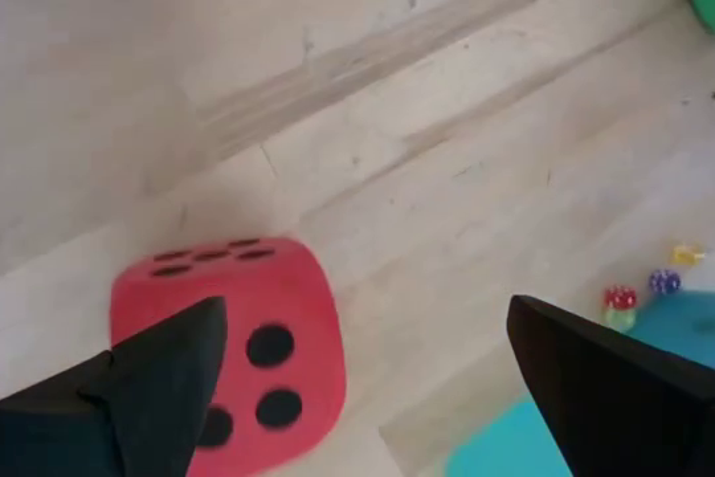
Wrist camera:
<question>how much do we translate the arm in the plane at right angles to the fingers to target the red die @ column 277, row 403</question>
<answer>left by 2.8 cm; down by 5.7 cm</answer>
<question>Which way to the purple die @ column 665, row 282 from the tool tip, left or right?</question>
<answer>right</answer>
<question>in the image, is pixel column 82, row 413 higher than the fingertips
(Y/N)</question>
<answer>N</answer>
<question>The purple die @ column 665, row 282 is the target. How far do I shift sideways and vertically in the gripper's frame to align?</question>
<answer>right by 24.7 cm; down by 8.7 cm</answer>
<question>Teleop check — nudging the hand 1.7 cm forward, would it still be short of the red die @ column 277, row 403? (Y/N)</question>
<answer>Y</answer>
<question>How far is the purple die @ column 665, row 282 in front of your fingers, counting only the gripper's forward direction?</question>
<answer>19.8 cm</answer>
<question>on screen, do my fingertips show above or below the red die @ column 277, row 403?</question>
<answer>above</answer>
